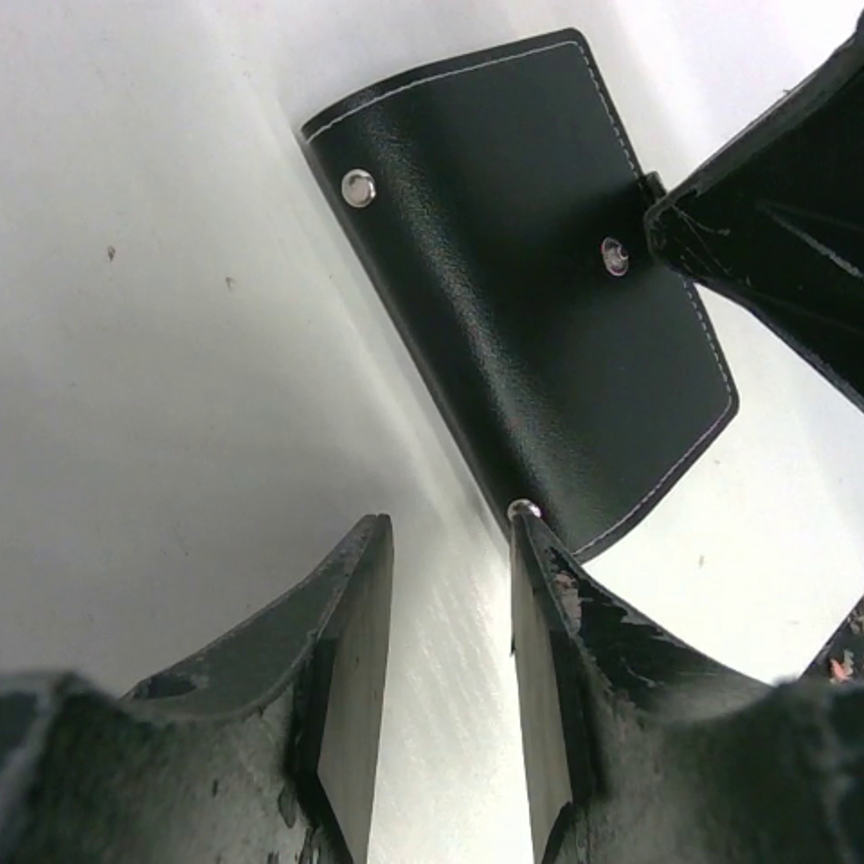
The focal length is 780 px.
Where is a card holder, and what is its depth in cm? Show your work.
Position in the image: (488, 188)
Edge pixels: (429, 66), (652, 506)
Span in the image = √((652 − 429)² + (506 − 66)²) = 493 px
Real span ≈ 10.7 cm
Distance from the camera = focal length × real span ÷ span in the image = 780 × 10.7 ÷ 493 = 16.9 cm
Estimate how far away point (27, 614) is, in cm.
11.7
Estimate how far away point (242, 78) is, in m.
0.150
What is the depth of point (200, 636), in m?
0.132
